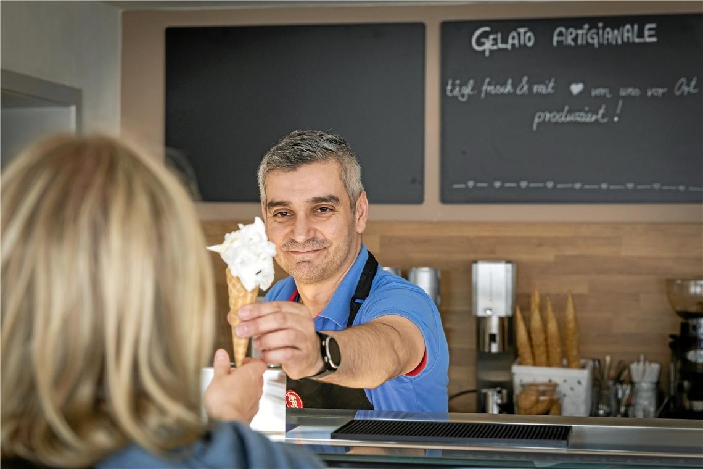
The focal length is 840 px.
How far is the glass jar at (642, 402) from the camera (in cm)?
282.8
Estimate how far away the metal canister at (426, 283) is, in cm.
294.7
